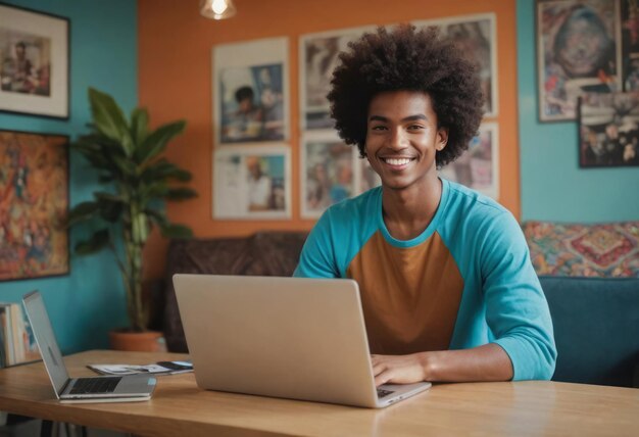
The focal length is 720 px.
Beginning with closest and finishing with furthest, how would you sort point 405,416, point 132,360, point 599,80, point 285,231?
point 405,416 < point 132,360 < point 599,80 < point 285,231

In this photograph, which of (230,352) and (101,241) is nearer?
(230,352)

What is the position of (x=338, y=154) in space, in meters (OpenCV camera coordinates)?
(0.11, -0.37, 4.20)

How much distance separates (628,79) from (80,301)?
3262 mm

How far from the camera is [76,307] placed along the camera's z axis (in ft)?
13.9

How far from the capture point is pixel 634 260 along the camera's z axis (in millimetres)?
3260

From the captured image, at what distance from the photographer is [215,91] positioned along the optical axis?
4.55 meters

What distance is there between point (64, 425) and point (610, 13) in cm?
317

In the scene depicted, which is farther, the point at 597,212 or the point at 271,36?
the point at 271,36

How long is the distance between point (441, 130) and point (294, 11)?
256 cm

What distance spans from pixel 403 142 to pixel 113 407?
94cm

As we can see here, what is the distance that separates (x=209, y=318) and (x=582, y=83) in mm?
2844

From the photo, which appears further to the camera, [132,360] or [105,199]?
[105,199]

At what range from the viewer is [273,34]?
14.3 ft

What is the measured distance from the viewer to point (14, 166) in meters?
3.84

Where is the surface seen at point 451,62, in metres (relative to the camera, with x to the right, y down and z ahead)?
(0.36, -0.42, 1.94)

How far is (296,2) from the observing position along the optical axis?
4.30 meters

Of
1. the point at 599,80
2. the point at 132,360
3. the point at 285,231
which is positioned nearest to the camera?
the point at 132,360

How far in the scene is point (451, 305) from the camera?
1748 millimetres

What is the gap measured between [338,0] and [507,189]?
1.48 meters

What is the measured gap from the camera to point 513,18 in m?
3.76

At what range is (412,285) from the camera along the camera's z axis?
1.79m

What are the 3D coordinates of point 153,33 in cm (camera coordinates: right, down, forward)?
(-110, -123, 474)
